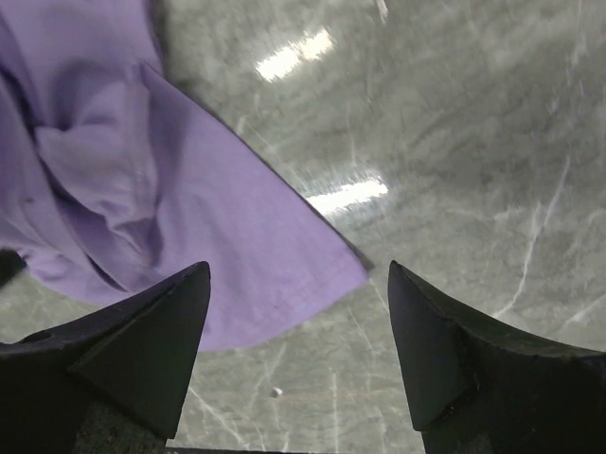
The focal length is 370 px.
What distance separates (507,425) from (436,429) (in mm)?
35

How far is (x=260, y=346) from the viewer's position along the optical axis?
0.271 metres

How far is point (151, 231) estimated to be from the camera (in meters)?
0.239

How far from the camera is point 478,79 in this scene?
0.152 meters

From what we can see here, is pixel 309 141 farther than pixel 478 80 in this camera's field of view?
Yes

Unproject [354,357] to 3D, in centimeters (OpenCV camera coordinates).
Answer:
(2.9, 8.7, 24.6)

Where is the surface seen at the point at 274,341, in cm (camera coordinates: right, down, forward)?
(-2.6, 8.3, 26.5)

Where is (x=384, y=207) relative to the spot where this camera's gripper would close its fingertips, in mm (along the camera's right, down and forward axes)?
(44, -27, 42)

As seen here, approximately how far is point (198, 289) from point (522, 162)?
0.145 m

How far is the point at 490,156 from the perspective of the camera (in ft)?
0.538

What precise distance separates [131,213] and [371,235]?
13.5 cm

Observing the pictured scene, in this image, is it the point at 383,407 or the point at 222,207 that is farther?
the point at 383,407

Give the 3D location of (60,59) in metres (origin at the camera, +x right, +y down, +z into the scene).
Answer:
(-0.127, -0.084, 0.187)

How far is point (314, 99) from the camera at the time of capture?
0.178 meters

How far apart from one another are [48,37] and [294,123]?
132 millimetres

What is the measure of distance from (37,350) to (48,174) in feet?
0.608

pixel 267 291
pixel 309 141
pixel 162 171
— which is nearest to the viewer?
pixel 309 141

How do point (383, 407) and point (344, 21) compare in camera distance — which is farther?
point (383, 407)

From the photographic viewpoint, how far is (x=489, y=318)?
91 mm

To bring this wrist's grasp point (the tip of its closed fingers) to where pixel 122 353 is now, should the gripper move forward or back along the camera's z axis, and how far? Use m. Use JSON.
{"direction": "back", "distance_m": 0.067}

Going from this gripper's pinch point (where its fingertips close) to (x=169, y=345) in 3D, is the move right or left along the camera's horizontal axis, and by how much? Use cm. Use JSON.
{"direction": "left", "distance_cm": 3.6}

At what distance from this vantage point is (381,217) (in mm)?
194

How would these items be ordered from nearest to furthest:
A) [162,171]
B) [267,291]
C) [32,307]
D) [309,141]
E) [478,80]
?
1. [478,80]
2. [309,141]
3. [162,171]
4. [267,291]
5. [32,307]

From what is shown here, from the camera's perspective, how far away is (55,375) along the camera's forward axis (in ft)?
0.200

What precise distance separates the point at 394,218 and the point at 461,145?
0.159 ft

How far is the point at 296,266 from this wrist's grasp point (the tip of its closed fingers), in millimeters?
77

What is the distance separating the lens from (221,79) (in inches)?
7.42
